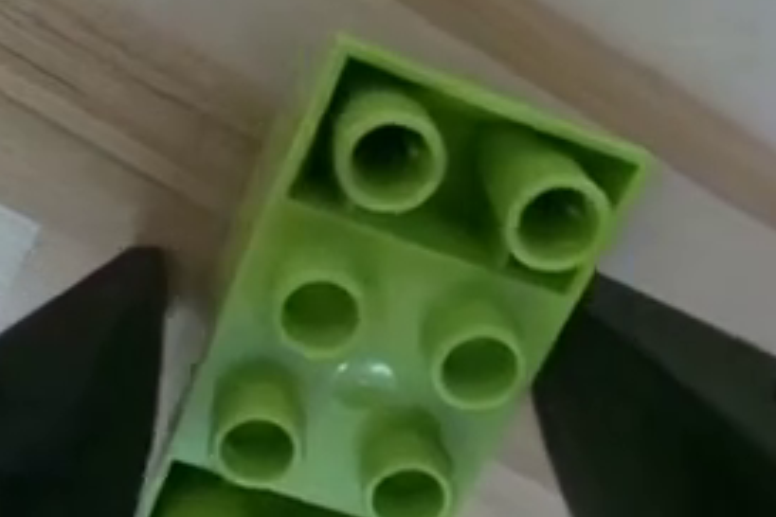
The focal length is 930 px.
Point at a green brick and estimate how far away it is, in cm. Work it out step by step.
Location: (433, 211)
Opposite edges: (228, 282), (508, 422)
Span in pixels = sqrt((508 - 228)^2 + (422 - 282)^2) = 313 px
Real span ≈ 3.2 cm
Depth = focal length * real span / span in pixels = 930 * 3.2 / 313 = 9.5 cm
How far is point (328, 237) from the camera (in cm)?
8.5
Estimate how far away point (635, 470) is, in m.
0.080
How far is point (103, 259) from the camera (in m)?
0.108
